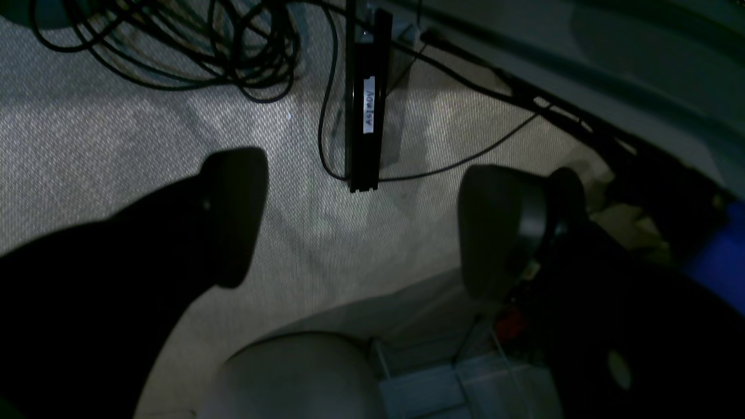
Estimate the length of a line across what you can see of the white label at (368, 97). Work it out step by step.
True size ≈ 10.4 cm
Opposite edges: (368, 133), (369, 78)
Size in pixels = √((369 − 368)² + (133 − 78)²) = 55 px
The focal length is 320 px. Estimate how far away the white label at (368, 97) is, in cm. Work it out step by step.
Depth = focal length × true size / size in pixels = 320 × 10.4 / 55 = 60.5 cm
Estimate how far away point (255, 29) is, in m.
0.532
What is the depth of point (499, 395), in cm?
197.3
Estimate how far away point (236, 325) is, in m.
1.037
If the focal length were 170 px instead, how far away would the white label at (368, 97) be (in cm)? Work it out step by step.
Depth = focal length × true size / size in pixels = 170 × 10.4 / 55 = 32.1 cm
